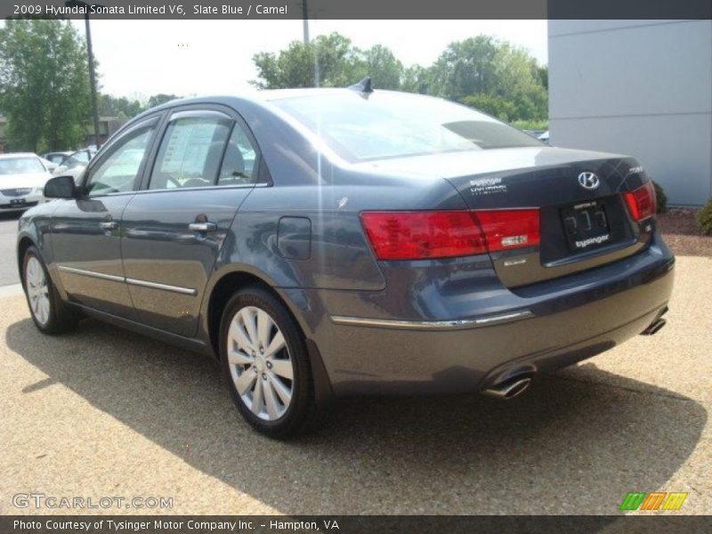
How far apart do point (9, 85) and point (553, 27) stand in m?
48.9

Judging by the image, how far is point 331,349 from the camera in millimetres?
3068

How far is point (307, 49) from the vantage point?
118 ft

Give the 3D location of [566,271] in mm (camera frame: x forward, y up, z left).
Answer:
(3020, -16, -852)

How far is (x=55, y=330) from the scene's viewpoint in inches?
223

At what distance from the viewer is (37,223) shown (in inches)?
217

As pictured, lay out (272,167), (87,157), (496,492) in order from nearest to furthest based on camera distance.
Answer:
(496,492), (272,167), (87,157)

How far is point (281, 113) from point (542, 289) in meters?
1.52

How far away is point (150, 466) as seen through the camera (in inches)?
131

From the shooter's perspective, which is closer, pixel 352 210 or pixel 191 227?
pixel 352 210

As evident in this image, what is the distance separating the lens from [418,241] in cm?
278

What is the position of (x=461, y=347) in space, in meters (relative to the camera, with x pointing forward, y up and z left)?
(2.75, -0.30, -0.39)

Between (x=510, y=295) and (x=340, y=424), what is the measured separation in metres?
1.25

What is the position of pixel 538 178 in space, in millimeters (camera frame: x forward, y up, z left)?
(2980, 354, -731)

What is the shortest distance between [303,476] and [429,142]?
1.65 meters

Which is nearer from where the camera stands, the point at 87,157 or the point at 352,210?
the point at 352,210

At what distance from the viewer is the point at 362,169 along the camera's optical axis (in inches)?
121

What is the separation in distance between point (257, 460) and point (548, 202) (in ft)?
5.51

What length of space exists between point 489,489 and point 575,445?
550 millimetres

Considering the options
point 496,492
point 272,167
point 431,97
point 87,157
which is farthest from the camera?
point 87,157

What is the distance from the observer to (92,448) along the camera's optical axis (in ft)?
11.7

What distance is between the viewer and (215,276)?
11.8 ft

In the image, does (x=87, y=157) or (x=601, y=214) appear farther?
(x=87, y=157)
